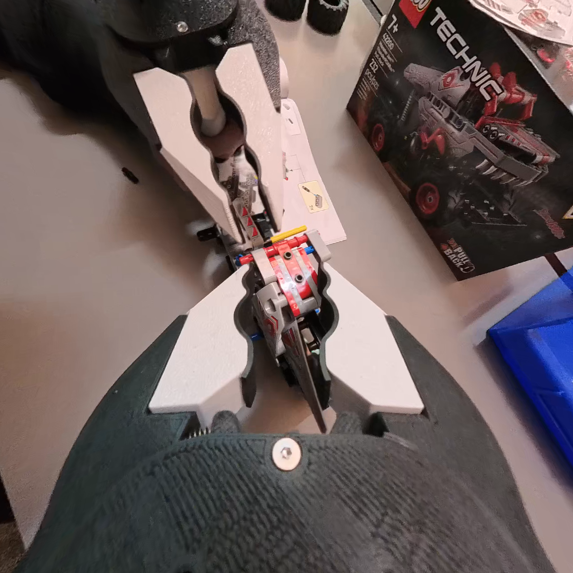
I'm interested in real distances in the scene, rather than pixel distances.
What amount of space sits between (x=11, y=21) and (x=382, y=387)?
355 millimetres

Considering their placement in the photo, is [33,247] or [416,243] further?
[416,243]

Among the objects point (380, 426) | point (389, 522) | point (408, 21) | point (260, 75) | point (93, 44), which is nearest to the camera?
point (389, 522)

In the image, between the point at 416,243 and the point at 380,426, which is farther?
the point at 416,243

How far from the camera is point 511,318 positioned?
267mm

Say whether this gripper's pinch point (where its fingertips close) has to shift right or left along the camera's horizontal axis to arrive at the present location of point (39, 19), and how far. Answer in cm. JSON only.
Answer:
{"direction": "left", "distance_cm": 18.8}

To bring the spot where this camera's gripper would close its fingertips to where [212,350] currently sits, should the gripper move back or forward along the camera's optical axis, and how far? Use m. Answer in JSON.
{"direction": "back", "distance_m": 0.075}

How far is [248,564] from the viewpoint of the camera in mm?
37

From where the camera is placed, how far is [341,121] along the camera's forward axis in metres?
0.308

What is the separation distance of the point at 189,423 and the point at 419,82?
0.321 meters

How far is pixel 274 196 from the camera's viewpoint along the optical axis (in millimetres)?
137

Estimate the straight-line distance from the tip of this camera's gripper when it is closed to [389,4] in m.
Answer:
0.530

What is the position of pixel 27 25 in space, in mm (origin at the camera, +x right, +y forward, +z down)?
(-201, 186, -202)

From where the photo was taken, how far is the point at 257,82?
13.3cm

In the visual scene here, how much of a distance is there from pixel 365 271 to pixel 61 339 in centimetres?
28.0

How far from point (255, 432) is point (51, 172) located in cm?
29.5

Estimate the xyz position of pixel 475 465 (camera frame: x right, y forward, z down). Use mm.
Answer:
(41, 52, 38)

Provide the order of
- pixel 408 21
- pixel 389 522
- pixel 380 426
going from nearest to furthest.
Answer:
pixel 389 522, pixel 380 426, pixel 408 21

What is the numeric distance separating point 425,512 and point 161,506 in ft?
0.153

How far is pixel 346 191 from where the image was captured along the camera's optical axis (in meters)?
0.282

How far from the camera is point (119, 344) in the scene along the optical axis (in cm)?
19.7

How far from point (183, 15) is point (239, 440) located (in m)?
0.197

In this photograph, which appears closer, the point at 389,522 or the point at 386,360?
the point at 389,522

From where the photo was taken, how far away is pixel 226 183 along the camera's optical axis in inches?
9.52

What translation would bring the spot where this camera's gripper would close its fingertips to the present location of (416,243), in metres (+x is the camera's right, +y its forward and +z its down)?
(0.154, 0.132, -0.036)

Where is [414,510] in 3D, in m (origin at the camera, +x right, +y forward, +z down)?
(0.023, 0.042, 0.039)

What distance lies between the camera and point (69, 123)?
0.768ft
